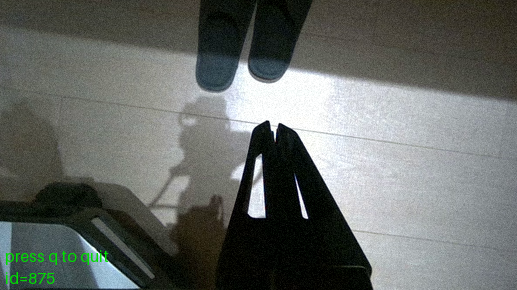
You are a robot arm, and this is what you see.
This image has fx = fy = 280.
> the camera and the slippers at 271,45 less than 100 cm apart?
Yes
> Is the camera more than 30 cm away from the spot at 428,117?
Yes
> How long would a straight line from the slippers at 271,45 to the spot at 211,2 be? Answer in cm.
13.8 cm
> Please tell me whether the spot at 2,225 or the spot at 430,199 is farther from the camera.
The spot at 430,199
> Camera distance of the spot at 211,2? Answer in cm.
52.4 cm
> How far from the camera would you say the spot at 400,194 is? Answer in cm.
59.6 cm
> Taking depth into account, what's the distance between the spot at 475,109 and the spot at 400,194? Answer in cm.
23.7 cm
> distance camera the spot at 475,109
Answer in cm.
59.1 cm
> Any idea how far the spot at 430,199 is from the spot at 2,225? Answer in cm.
71.9 cm
